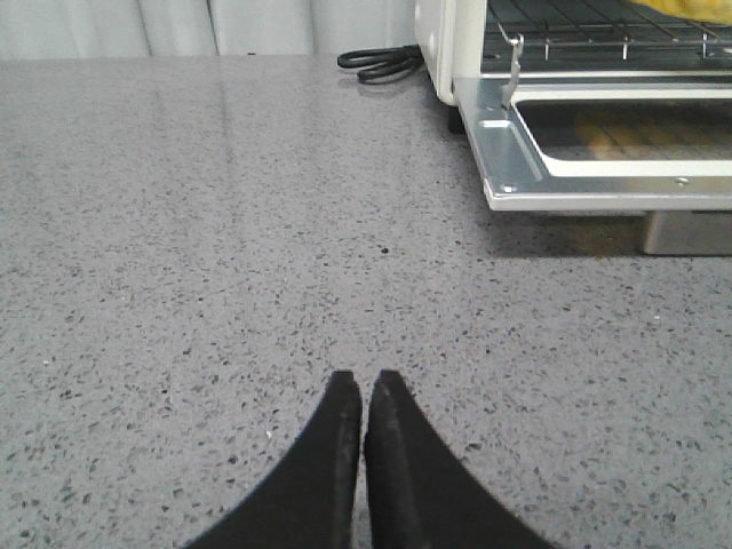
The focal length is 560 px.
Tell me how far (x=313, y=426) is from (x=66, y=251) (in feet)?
0.78

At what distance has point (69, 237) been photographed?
0.955 ft

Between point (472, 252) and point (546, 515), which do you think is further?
point (472, 252)

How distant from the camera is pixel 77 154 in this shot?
0.39 metres

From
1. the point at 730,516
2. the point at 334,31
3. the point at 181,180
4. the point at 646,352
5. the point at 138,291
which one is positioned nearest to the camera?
the point at 730,516

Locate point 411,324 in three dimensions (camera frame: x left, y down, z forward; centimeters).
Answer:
(-1.8, 2.9, 22.6)

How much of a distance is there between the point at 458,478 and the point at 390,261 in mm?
192

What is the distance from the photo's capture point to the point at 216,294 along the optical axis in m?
0.25

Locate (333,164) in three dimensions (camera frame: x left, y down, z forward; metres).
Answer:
(0.022, -0.057, 0.365)

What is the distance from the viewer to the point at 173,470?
171 millimetres

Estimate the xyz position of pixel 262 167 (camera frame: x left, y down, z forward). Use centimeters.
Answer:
(6.7, -5.4, 36.1)

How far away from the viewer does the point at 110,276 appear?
0.853ft

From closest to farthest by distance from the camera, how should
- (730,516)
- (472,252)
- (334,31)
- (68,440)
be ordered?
1. (730,516)
2. (68,440)
3. (472,252)
4. (334,31)

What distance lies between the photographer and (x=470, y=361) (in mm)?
207

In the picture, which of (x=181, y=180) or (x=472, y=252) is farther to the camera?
(x=181, y=180)

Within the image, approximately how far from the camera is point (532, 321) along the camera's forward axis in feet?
0.74

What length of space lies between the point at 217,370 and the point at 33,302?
0.323 ft

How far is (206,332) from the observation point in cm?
22.4

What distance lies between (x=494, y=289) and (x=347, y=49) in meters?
0.47

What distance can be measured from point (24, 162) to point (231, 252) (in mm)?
197

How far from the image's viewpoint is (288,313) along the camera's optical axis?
233 mm

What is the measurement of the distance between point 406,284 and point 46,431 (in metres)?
0.14
